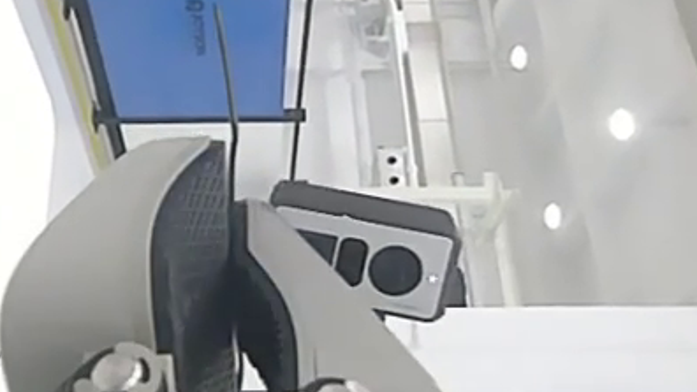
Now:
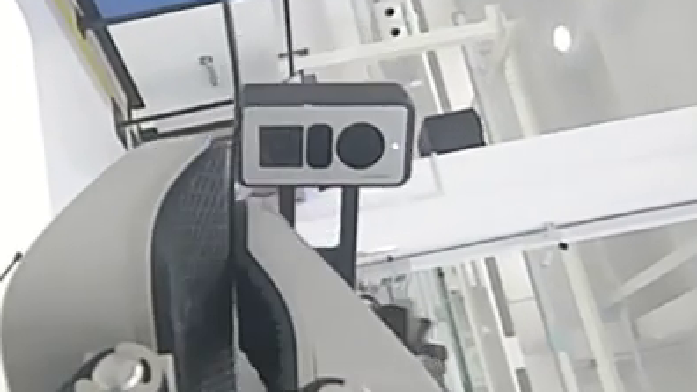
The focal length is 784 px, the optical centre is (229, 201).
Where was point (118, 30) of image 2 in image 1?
[130, 131]
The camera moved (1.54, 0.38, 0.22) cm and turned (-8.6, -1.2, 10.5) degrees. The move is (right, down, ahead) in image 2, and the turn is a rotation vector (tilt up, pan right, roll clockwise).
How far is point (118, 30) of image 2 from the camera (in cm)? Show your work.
In image 1: (130, 131)
Lens distortion: small
Corrected for the turn = (130, 131) rotated by (8.6, 1.2, -10.5) degrees = (122, 29)
Shift in x = 122 − 118 = 4 px, too small to triangulate
Depth ≈ 387.5 cm
